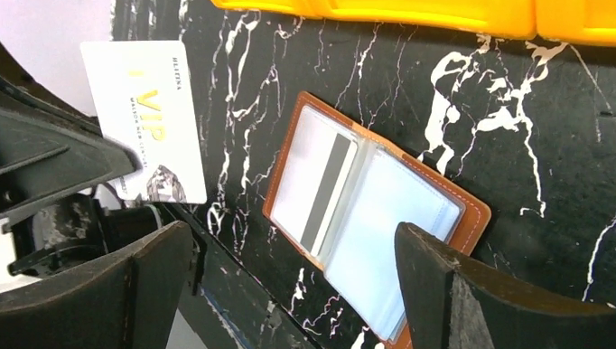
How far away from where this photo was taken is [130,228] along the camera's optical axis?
16.94 inches

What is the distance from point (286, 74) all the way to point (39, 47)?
487mm

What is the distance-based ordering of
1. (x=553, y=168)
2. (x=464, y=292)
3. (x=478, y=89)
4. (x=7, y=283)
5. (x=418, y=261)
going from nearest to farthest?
(x=464, y=292) → (x=418, y=261) → (x=553, y=168) → (x=478, y=89) → (x=7, y=283)

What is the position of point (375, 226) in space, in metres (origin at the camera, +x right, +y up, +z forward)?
(0.039, -0.030, 0.227)

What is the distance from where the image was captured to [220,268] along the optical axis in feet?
1.287

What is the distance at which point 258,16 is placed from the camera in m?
0.319

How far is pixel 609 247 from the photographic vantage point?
0.154 meters

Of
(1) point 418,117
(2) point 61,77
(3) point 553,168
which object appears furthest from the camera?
(2) point 61,77

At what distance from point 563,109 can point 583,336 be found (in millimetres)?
145

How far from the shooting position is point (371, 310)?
23.1cm

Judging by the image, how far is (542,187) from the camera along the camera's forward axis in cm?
17.1

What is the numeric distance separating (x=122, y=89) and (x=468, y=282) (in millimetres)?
184

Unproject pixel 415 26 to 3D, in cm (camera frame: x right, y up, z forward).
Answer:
(5.9, 8.0, 21.4)

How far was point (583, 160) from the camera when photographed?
16.0 cm

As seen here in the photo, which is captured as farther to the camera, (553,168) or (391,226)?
(391,226)

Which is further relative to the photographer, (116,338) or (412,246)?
(412,246)

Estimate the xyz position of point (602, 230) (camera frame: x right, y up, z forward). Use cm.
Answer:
(11.9, -2.2, 15.5)

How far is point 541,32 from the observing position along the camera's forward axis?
0.141 m

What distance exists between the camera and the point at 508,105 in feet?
0.591

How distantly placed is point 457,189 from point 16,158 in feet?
0.761

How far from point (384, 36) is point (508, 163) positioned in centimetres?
10.2

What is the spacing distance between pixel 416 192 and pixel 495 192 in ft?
0.126

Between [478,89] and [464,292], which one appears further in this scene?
[478,89]
